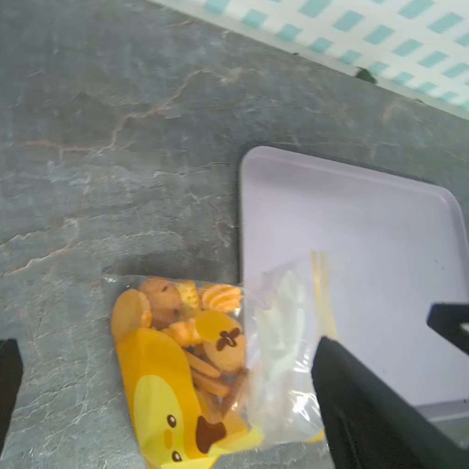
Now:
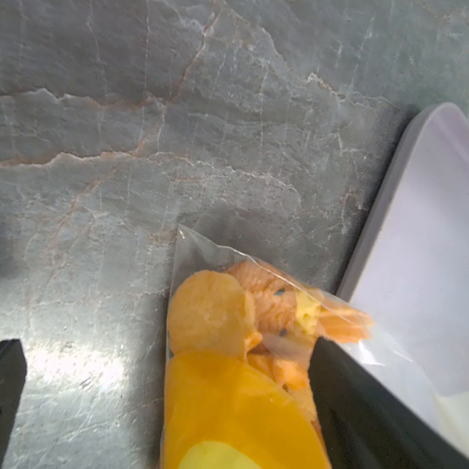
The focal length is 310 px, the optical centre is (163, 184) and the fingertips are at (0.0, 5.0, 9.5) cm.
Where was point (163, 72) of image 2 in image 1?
[70, 206]
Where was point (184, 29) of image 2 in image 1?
[75, 184]
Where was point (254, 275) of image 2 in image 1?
[150, 285]
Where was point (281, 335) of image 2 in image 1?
[176, 313]
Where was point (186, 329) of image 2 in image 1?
[120, 329]
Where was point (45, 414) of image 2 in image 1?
[57, 405]
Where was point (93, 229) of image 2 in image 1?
[56, 291]
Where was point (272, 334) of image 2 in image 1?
[170, 314]
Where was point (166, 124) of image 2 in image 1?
[79, 228]
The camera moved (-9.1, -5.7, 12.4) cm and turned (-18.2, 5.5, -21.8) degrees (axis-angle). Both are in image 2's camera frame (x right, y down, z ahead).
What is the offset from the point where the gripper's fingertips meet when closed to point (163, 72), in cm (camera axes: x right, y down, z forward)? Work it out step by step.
Same point in image 1: (70, 206)
Lens distortion: small
Corrected for the turn = (70, 206) rotated by (18.2, -5.5, 21.8) degrees = (50, 61)
Shift in x = 50 - 163 = -113 px
Pixels from centre = 50 - 163 = -113 px
Depth = (focal length × move right - pixels from centre × move ahead) / shift = (310 × (-9.1) - (-113) × 12.4) / (-113) = (-2821 - (-1401.2)) / (-113) = -1419.8 / (-113) = 12.6 cm
Right of the camera ≈ 0.0 cm
Down from the camera ≈ -4.3 cm
Offset = (right, down, depth) - fingertips = (0.0, -4.3, 12.6) - (0.0, 5.0, 9.5) = (0.0, -9.3, 3.1) cm
Is that point where the fingertips would close? no
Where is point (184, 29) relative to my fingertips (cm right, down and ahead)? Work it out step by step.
Same point in image 1: (75, 184)
Lens distortion: small
Corrected for the turn = (75, 184) rotated by (18.2, -5.5, 21.8) degrees = (62, 39)
Shift in x = 62 - 184 = -122 px
Pixels from centre = 62 - 163 = -101 px
Depth = (focal length × move right - pixels from centre × move ahead) / shift = (310 × (-9.1) - (-101) × 12.4) / (-122) = (-2821 - (-1252.4)) / (-122) = -1568.6 / (-122) = 12.9 cm
Right of the camera ≈ 0.9 cm
Down from the camera ≈ -6.0 cm
Offset = (right, down, depth) - fingertips = (0.9, -6.0, 12.9) - (0.0, 5.0, 9.5) = (0.9, -11.0, 3.4) cm
Is that point where the fingertips would close? no
